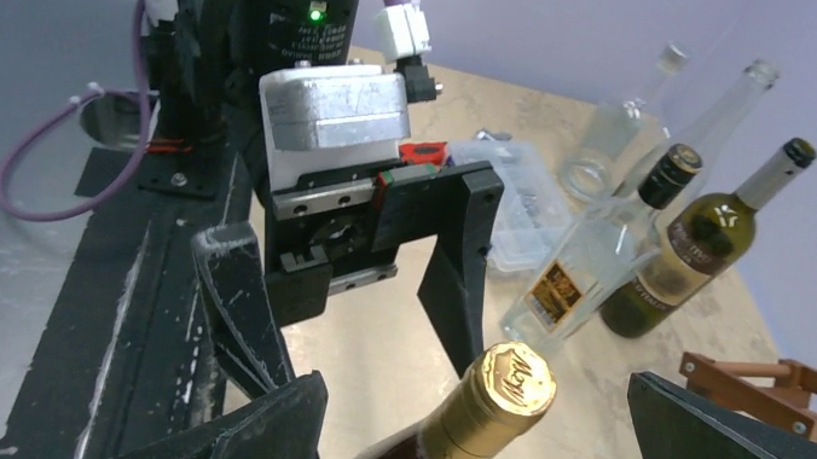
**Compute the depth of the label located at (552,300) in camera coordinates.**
The depth is 50.2 centimetres.

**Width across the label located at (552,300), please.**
About 4.1 centimetres, judging by the image.

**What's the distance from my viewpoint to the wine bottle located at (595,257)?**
45.3 centimetres.

